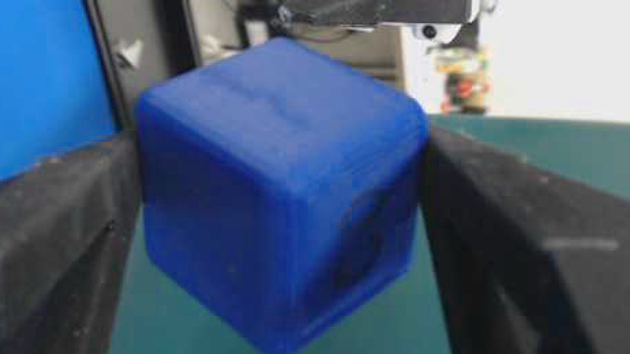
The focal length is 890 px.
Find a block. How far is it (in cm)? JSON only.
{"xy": [280, 195], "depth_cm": 13.0}
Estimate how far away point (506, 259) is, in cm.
10.9
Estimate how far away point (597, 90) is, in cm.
263.4
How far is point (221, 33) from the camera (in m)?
2.28
